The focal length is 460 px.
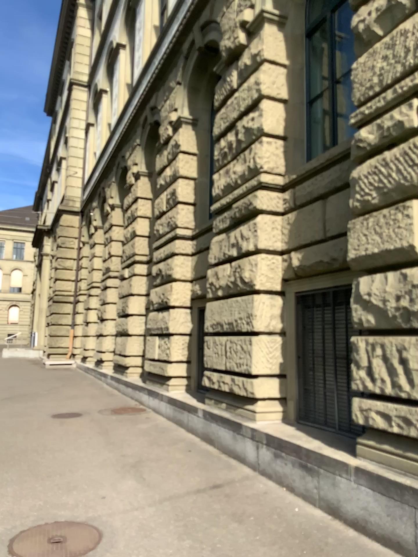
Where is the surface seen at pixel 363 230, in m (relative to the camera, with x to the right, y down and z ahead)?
(1.30, -0.35, 3.83)

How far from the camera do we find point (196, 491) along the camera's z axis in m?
4.21

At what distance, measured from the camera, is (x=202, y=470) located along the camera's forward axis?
472cm

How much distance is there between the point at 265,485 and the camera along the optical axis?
4.45m

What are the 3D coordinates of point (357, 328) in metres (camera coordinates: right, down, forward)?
(1.27, 0.48, 3.90)

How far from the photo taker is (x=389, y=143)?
12.5 ft

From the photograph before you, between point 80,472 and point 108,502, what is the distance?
764 millimetres

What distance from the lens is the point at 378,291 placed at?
12.0 ft

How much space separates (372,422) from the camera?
12.0 feet

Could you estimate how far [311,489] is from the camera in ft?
13.2

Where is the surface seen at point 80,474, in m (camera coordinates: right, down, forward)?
(-1.27, 2.01, 4.56)

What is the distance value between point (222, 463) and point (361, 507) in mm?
1784

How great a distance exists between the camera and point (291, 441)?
4.32 metres

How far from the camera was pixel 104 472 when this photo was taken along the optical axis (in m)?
4.62
